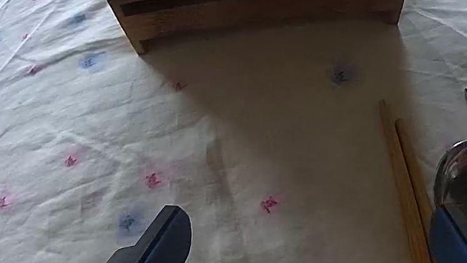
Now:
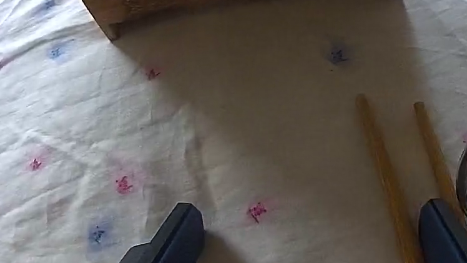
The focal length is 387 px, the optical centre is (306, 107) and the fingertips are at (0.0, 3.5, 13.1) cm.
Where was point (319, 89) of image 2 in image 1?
[323, 103]
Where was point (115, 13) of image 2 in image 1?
[146, 31]
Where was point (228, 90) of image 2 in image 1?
[245, 101]
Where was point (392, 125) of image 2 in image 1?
[386, 135]
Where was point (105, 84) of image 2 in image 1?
[136, 92]
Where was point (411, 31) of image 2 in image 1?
[405, 55]
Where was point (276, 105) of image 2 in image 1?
[286, 116]
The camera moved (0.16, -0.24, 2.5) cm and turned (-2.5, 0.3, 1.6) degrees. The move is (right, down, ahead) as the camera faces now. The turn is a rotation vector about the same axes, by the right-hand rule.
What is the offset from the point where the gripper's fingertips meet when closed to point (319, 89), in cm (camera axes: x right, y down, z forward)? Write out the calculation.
In image 1: (323, 103)
Lens distortion: small
Without the rotation = (323, 103) rotated by (2.5, -0.3, -1.6) degrees = (321, 86)
Shift in y = 86 - 89 = -3 px, too small to triangulate
Estimated depth ~ 14.2 cm
Right of the camera = (x - centre x) * depth / focal length = (319 - 306) * 14.2 / 387 = 0.5 cm
Down from the camera = (y - centre y) * depth / focal length = (89 - 107) * 14.2 / 387 = -0.7 cm
Offset = (right, down, depth) - fingertips = (0.5, -0.7, 14.2) - (0.0, 3.5, 13.1) = (0.5, -4.2, 1.1) cm
Between the fingers? no
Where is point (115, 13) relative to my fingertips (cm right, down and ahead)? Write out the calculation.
In image 1: (146, 31)
Lens distortion: too large to triangulate
Estimated depth ~ 14.8 cm
Right of the camera ~ -8.2 cm
Down from the camera ~ -4.0 cm
Offset = (right, down, depth) - fingertips = (-8.2, -4.0, 14.8) - (0.0, 3.5, 13.1) = (-8.2, -7.5, 1.7) cm
Between the fingers? no
